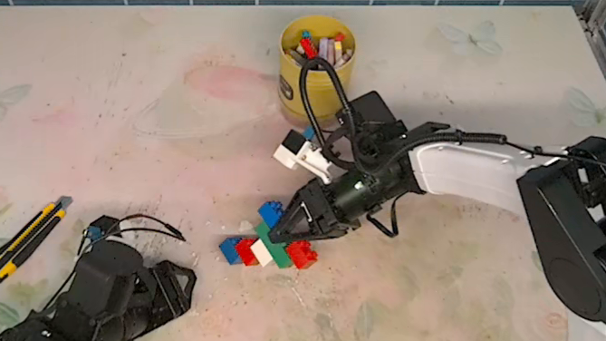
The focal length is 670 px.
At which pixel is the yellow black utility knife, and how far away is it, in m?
(3, 263), 0.908 m
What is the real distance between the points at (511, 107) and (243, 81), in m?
0.45
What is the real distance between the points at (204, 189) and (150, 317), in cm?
25.9
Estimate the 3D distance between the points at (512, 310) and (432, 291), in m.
0.11
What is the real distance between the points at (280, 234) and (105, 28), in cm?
55.2
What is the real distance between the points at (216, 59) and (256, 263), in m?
0.40
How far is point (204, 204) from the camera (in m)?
0.99
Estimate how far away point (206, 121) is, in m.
1.09
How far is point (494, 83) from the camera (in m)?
1.14
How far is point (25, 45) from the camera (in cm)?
119.4
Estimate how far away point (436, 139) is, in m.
0.71
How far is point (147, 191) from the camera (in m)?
1.00
